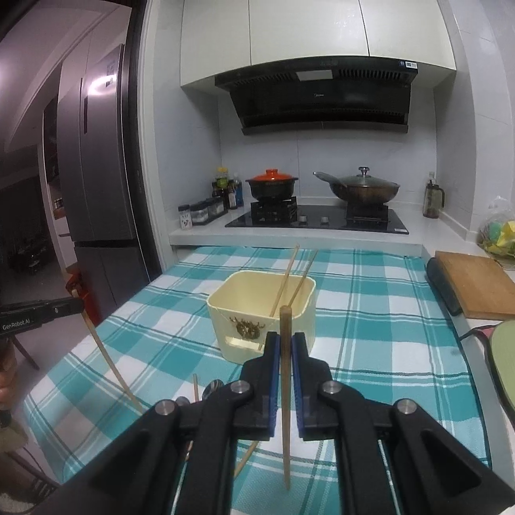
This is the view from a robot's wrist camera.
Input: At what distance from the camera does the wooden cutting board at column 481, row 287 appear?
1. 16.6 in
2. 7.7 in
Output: 1.
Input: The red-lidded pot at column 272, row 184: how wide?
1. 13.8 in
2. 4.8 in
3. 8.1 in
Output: 3.
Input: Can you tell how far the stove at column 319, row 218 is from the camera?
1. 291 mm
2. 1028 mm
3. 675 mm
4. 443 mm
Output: 2.
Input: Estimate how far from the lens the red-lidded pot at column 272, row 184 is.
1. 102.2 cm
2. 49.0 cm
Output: 1.
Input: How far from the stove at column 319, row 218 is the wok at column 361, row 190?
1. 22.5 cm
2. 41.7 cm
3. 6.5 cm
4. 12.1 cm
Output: 1.
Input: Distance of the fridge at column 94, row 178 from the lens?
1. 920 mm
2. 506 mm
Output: 1.
